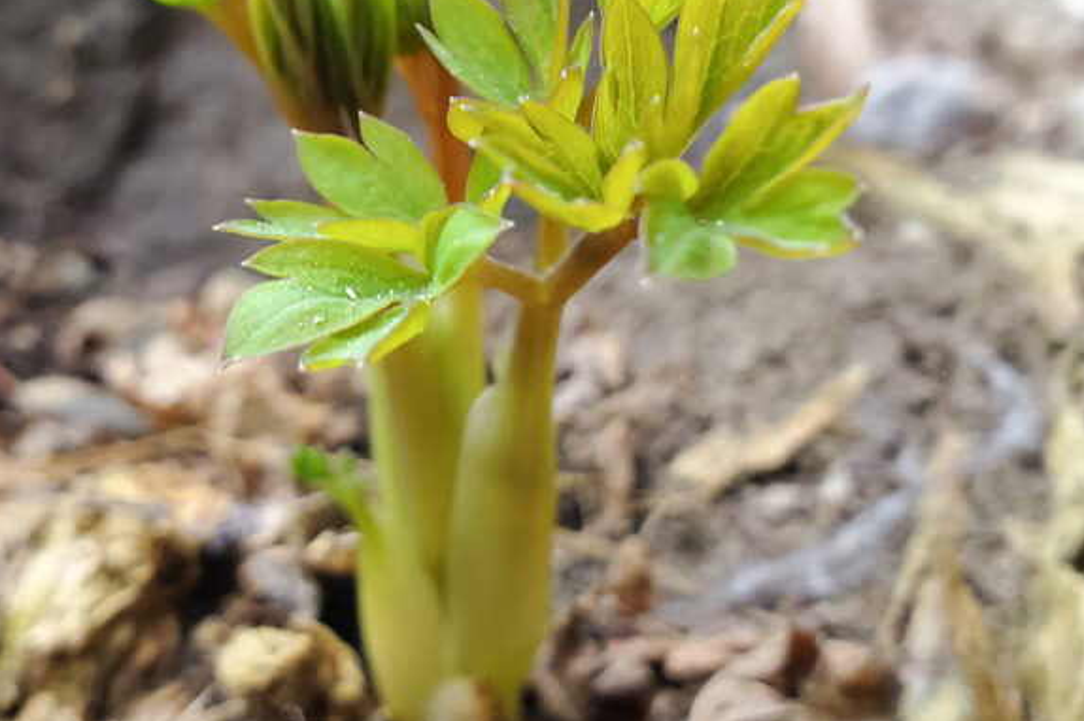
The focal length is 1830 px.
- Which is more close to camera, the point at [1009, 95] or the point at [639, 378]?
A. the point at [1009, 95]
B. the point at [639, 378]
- B
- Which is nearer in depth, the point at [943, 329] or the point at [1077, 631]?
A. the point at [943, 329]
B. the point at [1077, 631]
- B
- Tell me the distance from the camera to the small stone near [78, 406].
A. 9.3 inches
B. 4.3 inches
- A
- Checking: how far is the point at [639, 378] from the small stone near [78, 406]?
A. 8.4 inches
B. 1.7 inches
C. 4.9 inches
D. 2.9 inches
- D
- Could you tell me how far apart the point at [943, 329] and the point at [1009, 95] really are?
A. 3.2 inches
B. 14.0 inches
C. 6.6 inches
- A
